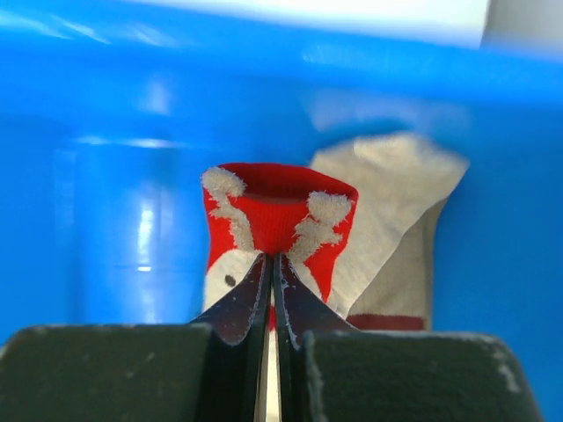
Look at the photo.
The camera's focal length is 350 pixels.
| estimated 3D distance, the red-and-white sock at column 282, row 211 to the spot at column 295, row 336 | 78 millimetres |
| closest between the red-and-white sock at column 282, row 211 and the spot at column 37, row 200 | The red-and-white sock at column 282, row 211 |
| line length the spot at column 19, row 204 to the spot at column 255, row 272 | 211 millimetres |
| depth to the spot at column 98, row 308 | 248 millimetres |
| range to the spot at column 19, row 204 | 235 millimetres |
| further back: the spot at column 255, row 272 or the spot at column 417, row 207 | The spot at column 417, row 207 |
